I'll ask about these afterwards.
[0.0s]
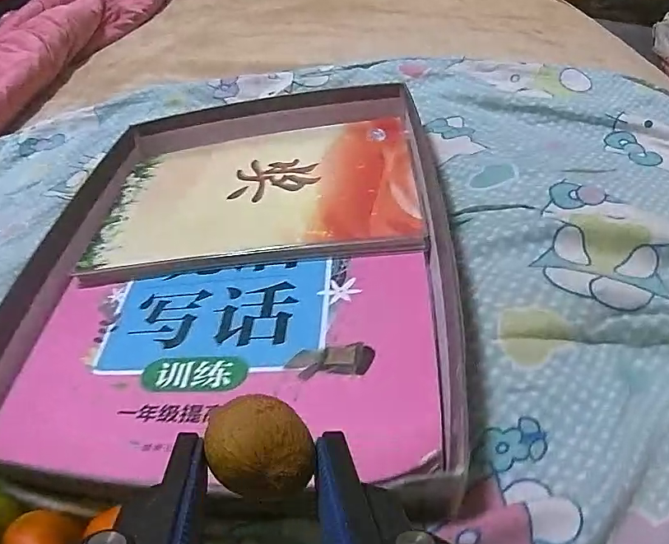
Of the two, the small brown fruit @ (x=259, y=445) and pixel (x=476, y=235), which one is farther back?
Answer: Pixel (x=476, y=235)
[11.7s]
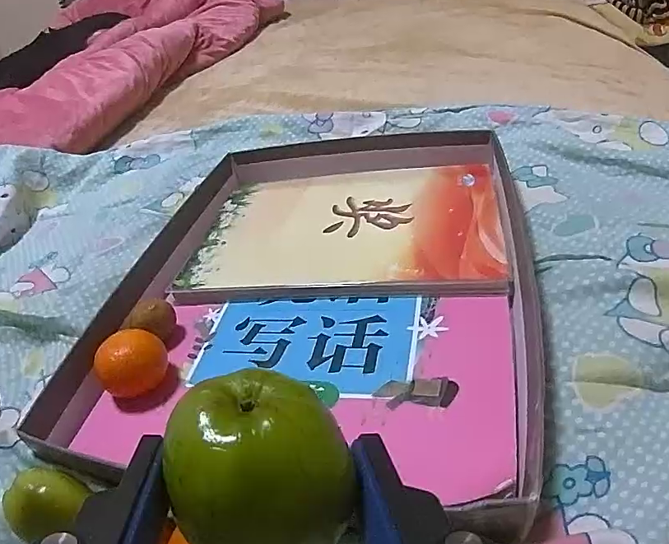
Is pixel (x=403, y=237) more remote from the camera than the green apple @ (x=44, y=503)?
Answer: Yep
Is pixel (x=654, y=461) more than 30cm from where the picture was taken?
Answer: Nope
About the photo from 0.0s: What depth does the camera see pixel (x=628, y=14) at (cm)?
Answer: 115.8cm
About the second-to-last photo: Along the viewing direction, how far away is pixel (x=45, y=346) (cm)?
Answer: 24.1cm
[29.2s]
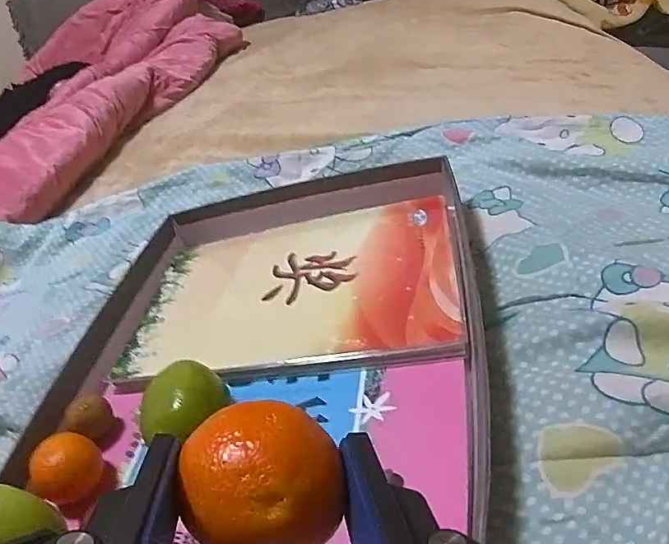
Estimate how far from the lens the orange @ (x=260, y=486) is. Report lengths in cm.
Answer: 9.3cm
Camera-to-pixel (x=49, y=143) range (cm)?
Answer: 64.9cm
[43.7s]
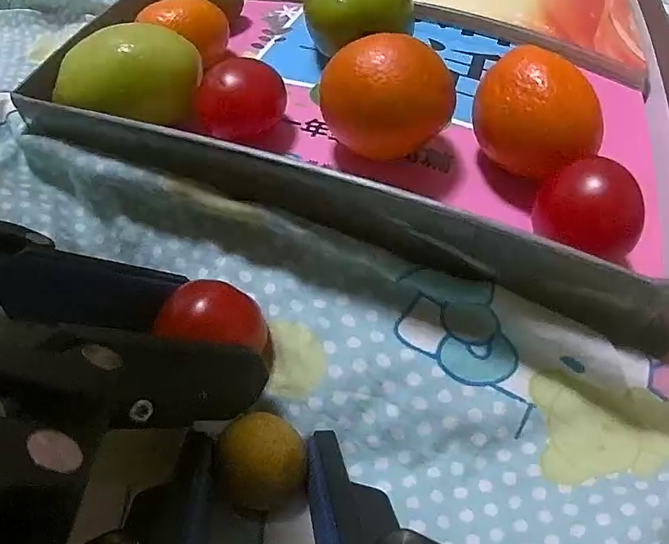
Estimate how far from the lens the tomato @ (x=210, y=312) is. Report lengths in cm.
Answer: 11.6cm
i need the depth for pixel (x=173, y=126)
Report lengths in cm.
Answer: 15.3cm
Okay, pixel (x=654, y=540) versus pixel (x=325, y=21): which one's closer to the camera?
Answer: Pixel (x=654, y=540)
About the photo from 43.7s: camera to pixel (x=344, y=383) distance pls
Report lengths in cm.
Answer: 12.7cm
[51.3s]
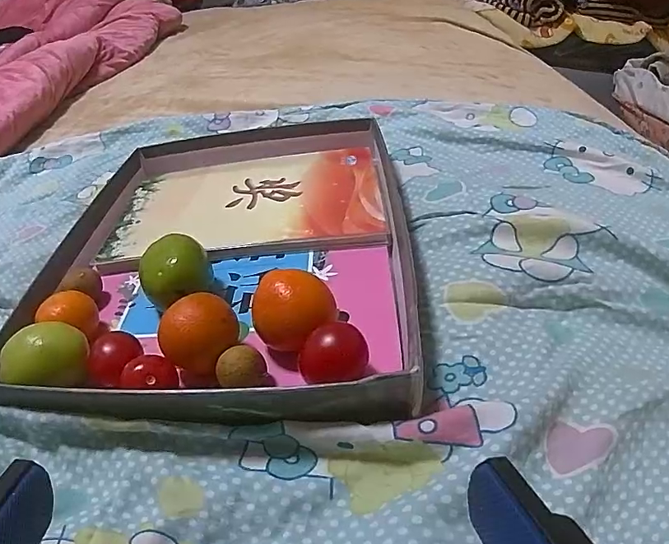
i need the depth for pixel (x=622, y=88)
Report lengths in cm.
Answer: 122.8cm
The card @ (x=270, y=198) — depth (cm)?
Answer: 36.5cm
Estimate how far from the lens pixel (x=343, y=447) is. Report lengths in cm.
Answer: 20.0cm
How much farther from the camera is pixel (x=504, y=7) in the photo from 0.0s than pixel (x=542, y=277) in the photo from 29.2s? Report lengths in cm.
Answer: 38.6cm
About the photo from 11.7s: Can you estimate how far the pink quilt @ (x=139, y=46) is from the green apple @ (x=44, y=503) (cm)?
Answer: 83.6cm
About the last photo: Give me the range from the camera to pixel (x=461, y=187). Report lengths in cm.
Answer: 36.2cm
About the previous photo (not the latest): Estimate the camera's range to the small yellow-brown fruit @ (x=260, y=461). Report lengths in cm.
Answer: 10.4cm
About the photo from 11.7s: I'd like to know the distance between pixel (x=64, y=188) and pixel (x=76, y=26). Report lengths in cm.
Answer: 115.7cm
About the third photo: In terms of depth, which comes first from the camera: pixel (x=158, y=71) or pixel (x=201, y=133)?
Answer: Pixel (x=201, y=133)
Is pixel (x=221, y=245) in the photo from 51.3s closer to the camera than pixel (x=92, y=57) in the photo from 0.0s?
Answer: Yep
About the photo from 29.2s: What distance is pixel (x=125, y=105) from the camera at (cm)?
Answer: 83.5cm
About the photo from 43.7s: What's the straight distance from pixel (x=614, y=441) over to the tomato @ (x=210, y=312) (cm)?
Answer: 10.9cm
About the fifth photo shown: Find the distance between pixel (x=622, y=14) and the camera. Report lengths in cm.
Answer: 130.0cm
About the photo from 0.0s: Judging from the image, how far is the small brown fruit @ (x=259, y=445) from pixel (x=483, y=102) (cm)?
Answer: 34.9cm
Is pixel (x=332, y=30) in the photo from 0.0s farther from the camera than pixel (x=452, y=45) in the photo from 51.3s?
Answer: Nope
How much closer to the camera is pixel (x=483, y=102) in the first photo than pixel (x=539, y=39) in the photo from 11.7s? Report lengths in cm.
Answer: 34.6cm
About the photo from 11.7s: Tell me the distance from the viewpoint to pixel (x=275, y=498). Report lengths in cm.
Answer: 8.9cm
